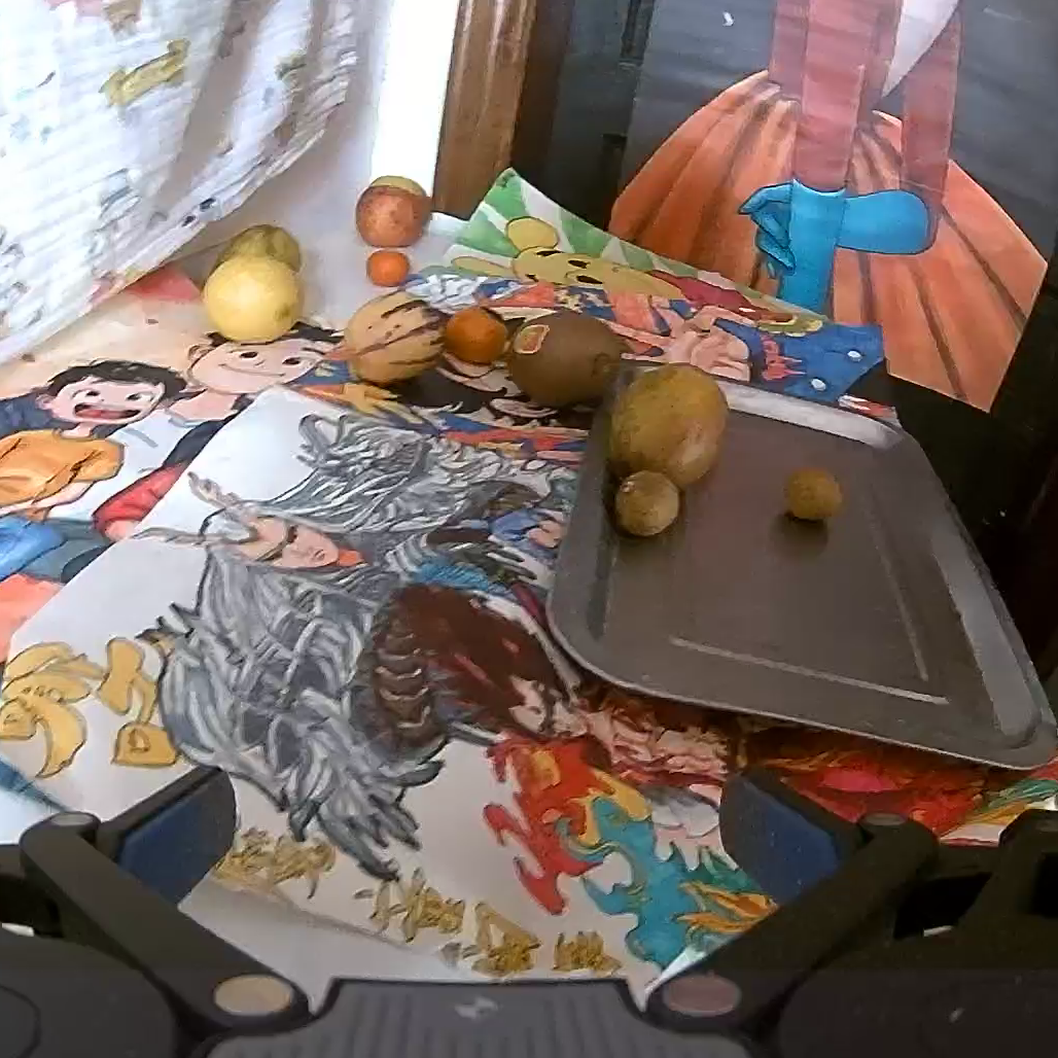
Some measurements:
Input: To pick up the green fruit at pixel 668,420, how wide is it across, in cm?
Output: 5.2 centimeters
Input: What's the small brownish-yellow fruit at pixel 645,499's width, in cm?
Output: 2.7 centimeters
Input: Guess how far the green fruit at pixel 668,420 is from the lens. (Unit: cm)
Output: 32.3 centimeters
Input: How far should the jaws open to grab the brown kiwi at pixel 565,355, in cm?
Output: 5.8 centimeters
Input: Which one's further back, the grey tray or the brown kiwi at pixel 565,355?
Output: the brown kiwi
